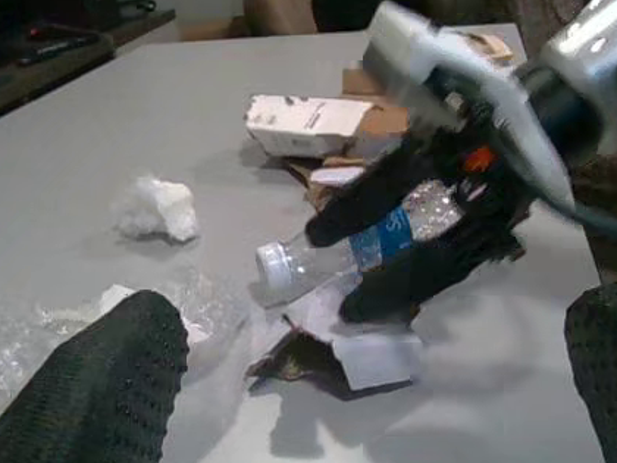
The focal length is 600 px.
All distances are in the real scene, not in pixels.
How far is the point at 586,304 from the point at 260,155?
0.509 metres

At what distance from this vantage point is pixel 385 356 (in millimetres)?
279

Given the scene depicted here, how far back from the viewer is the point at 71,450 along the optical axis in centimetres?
6.2

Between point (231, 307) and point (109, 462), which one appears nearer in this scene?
point (109, 462)

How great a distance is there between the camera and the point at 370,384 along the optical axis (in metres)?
0.279

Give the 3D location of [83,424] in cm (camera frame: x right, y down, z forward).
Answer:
(-2.4, 2.1, 6.4)

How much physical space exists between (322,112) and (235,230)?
14.3cm

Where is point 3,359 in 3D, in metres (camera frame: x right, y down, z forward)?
(-0.125, 0.053, 0.248)

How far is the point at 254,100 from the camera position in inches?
22.02

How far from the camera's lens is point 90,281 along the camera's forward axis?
41.1 cm

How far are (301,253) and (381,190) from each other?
0.281ft

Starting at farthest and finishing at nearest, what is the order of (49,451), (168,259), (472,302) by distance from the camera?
(168,259) > (472,302) > (49,451)

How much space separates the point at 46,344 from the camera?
0.253 m

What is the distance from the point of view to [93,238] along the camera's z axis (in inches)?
18.36

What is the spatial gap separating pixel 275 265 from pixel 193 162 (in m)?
0.271

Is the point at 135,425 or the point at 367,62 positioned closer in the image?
the point at 135,425

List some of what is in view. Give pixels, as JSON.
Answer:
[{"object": "plastic bottle", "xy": [351, 246]}]

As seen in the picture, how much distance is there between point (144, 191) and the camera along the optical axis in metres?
0.435
